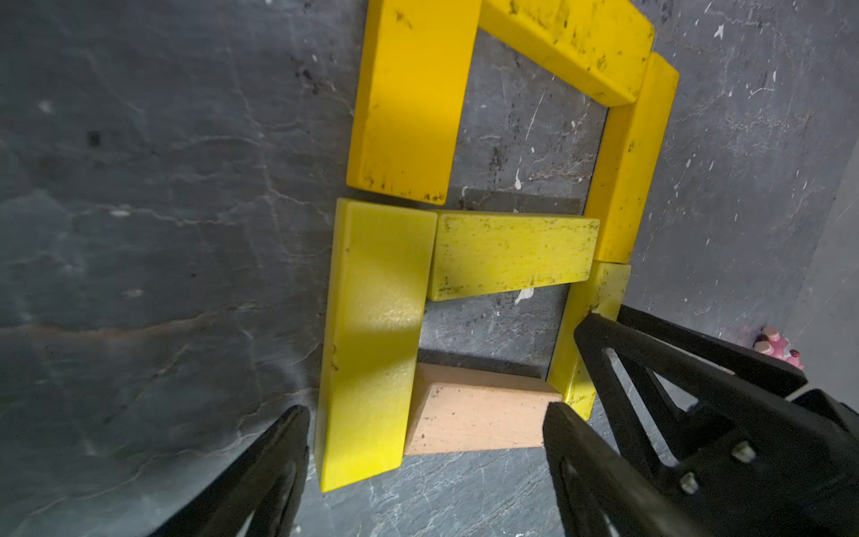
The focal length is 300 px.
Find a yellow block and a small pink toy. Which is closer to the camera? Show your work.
Yellow block: at (383, 237), depth: about 8.9 cm
Small pink toy: at (774, 345), depth: about 38.8 cm
Depths: 8.9 < 38.8
Answer: yellow block
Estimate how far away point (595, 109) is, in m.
0.143
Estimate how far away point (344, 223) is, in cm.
8.3
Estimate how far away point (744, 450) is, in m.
0.098
